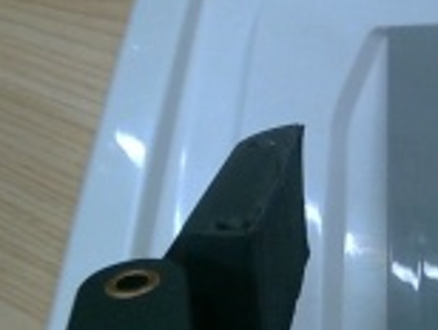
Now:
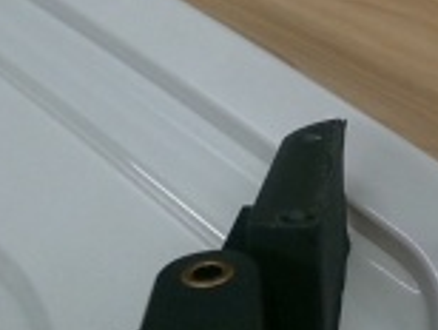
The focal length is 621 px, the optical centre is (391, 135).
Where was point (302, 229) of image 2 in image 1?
on the gripper
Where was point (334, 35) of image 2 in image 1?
out of view
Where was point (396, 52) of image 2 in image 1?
out of view
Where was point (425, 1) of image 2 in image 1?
out of view
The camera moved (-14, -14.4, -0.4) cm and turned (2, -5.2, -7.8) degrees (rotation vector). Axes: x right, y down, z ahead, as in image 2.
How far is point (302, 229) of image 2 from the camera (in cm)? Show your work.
Same point in image 1: it moves with the camera, so can't triangulate
Depth by eye ≈ 7.1 cm
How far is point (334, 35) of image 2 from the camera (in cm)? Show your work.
Same point in image 1: out of view, so can't triangulate
Depth by eye ≈ 30.3 cm
